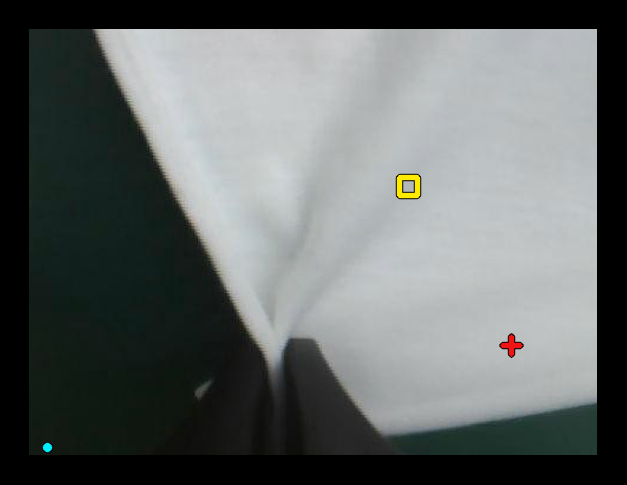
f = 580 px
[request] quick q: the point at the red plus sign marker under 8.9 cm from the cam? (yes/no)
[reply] No
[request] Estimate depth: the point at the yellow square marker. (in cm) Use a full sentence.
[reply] From the viewpoint of this photo, the point at the yellow square marker is 12.6 cm away.
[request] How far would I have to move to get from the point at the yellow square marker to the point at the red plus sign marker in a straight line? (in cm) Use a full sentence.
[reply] The distance from the point at the yellow square marker to the point at the red plus sign marker is 4.6 cm.
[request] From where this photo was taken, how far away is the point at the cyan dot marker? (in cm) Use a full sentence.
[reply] The distance from the camera to the point at the cyan dot marker is 12.0 cm.
